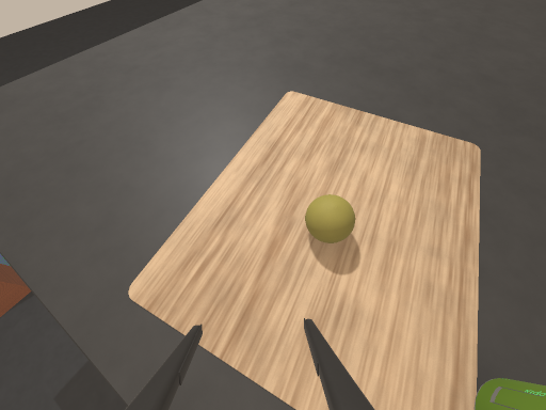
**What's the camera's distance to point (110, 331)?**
About 22.0 centimeters

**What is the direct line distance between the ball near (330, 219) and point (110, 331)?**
About 25.2 centimeters

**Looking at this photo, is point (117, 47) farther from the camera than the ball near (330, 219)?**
Yes

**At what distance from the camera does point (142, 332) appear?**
About 22.0 centimeters

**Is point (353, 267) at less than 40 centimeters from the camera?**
Yes

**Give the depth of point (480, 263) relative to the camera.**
About 25.6 centimeters

